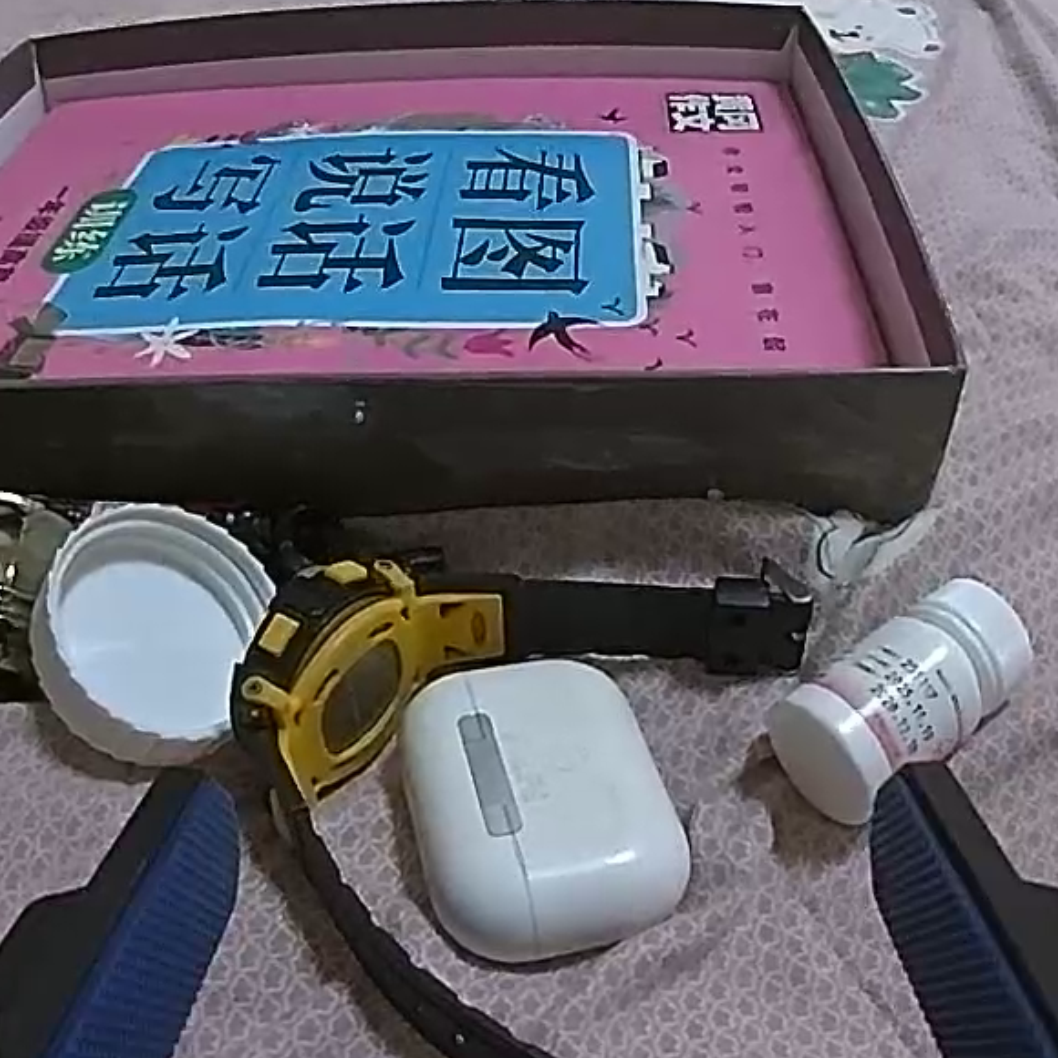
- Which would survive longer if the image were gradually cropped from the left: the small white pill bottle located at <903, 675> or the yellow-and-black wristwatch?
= the small white pill bottle
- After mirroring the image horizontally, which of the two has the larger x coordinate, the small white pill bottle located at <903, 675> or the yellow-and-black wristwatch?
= the yellow-and-black wristwatch
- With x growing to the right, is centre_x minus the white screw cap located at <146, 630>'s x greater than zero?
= yes
